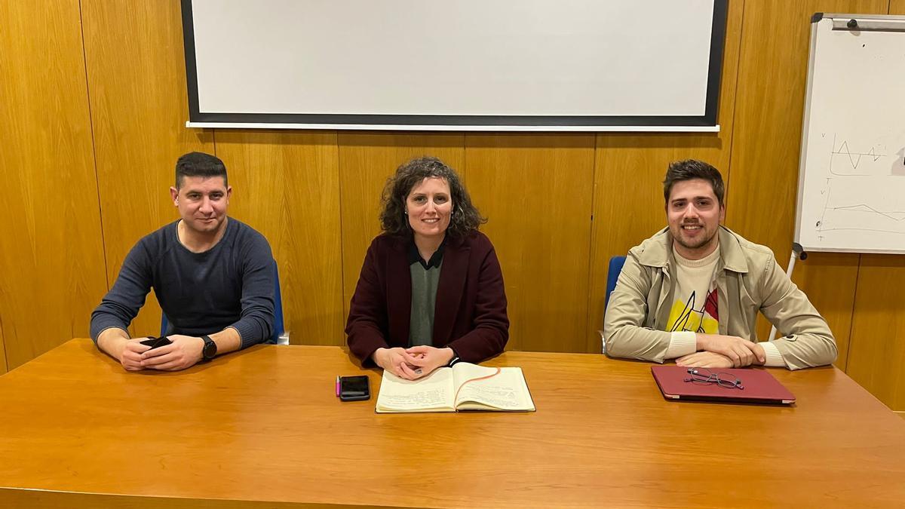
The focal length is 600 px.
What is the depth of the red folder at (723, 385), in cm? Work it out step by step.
Opposite edges: (656, 383), (787, 389)
True span parallel to the image plane ~ 34.5 cm
Span in pixels = sqrt((787 - 656)**2 + (389 - 383)**2) = 131 px
Distance from the camera = focal length * true span / span in pixels = 600 * 34.5 / 131 = 158.0 cm
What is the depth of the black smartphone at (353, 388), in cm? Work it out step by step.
Opposite edges: (336, 388), (370, 388)
True span parallel to the image plane ~ 8.8 cm
Span in pixels = 370 - 336 = 34 px
Distance from the camera = focal length * true span / span in pixels = 600 * 8.8 / 34 = 155.3 cm
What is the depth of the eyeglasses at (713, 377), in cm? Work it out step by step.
Opposite edges: (684, 378), (744, 387)
True span parallel to the image plane ~ 16.4 cm
Span in pixels = sqrt((744 - 684)**2 + (387 - 378)**2) = 61 px
Distance from the camera = focal length * true span / span in pixels = 600 * 16.4 / 61 = 161.3 cm
